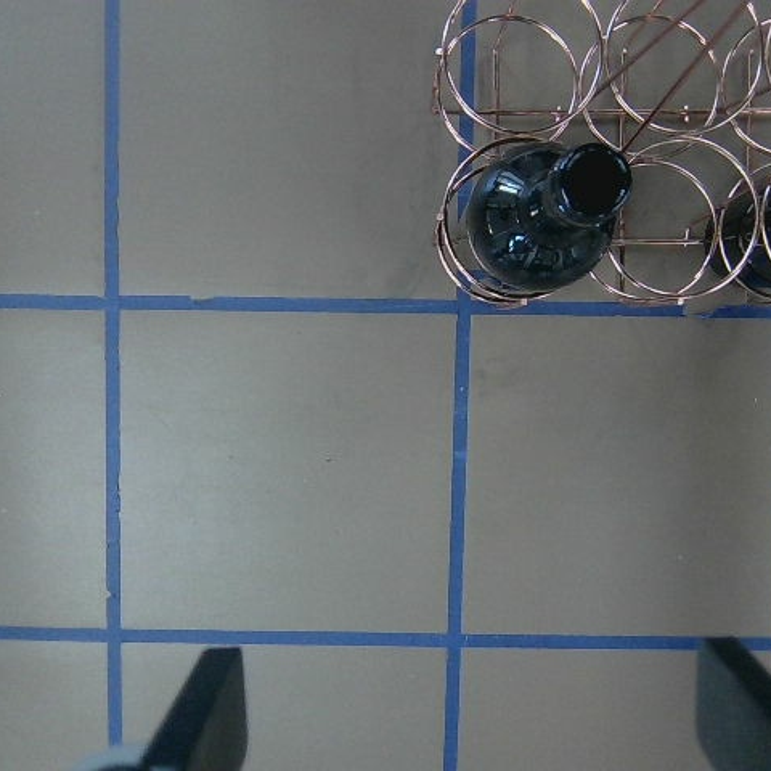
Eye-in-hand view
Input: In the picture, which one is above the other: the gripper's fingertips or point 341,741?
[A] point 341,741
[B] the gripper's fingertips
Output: [B] the gripper's fingertips
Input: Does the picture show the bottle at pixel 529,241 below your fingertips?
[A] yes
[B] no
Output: [B] no
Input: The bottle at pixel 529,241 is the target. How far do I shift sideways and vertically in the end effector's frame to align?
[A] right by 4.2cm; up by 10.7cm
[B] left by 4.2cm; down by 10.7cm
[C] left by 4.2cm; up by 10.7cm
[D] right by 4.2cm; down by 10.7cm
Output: [A] right by 4.2cm; up by 10.7cm
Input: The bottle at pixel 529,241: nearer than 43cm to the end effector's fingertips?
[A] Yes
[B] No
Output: [A] Yes
